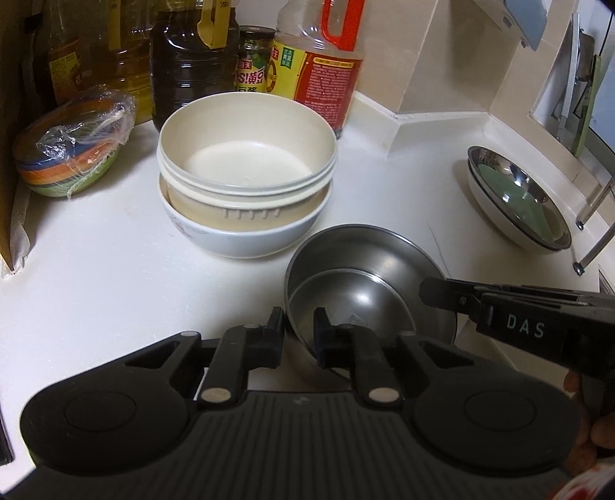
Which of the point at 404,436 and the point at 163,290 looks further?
the point at 163,290

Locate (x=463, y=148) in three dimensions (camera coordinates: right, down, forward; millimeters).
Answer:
(319, -183, 473)

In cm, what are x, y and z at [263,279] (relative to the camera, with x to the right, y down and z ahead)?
(-2.7, 2.8, 21.7)

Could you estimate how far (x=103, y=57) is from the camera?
0.24 m

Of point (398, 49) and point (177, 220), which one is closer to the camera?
point (177, 220)

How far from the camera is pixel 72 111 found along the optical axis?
230mm

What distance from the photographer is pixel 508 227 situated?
285 mm

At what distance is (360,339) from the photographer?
0.09 m

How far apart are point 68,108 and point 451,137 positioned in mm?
622

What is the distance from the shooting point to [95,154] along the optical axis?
0.668 feet

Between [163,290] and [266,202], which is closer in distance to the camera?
[266,202]

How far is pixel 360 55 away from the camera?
0.892ft

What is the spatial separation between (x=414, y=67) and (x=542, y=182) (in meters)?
0.52

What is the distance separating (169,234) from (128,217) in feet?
0.16

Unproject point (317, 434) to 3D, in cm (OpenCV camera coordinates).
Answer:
(0.4, 3.8, 4.8)

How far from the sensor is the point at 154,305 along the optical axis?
0.18m

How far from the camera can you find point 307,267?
7.63 inches

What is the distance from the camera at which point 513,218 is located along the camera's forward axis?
0.27 m

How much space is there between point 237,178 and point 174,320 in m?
0.11

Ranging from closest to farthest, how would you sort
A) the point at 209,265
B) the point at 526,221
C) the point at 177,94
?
the point at 209,265, the point at 177,94, the point at 526,221

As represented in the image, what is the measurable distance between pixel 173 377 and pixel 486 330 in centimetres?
13.0

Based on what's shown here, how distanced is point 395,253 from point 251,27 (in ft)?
1.17

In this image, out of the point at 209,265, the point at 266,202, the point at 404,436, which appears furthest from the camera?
the point at 209,265
